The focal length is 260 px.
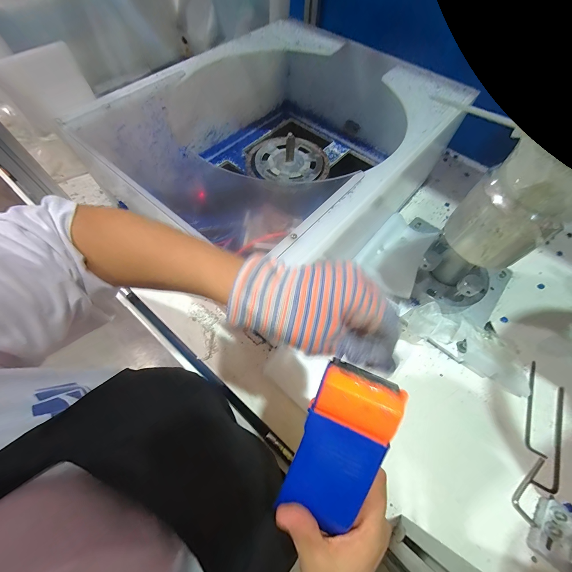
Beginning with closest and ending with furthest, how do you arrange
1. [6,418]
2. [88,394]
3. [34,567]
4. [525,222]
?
[34,567] → [6,418] → [88,394] → [525,222]

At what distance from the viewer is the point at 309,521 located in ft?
0.654

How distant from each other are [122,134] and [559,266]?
0.810 metres

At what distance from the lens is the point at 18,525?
0.461 ft

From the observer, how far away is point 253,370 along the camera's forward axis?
0.422 meters

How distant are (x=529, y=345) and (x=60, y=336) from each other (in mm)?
648

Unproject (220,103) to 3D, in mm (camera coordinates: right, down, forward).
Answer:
(-144, -403, 582)

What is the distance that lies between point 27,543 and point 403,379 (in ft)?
1.422

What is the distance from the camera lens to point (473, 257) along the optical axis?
36.4 centimetres

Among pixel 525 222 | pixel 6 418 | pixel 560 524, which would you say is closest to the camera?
pixel 6 418

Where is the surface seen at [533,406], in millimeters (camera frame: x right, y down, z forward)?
(380, 184, 405)

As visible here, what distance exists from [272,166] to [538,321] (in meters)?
0.570

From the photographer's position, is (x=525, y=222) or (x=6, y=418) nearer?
(x=6, y=418)

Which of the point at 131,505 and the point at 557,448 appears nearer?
the point at 131,505

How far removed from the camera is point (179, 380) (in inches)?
12.06

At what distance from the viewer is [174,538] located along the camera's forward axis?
186 mm

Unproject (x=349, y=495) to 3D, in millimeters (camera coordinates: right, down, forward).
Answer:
(48, 157, 198)

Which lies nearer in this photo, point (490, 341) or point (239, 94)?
point (490, 341)

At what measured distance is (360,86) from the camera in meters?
0.590

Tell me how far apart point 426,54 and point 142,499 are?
3.424 ft

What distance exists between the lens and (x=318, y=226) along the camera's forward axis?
1.067ft

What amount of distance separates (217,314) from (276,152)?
0.355 meters

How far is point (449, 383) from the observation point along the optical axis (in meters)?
0.422
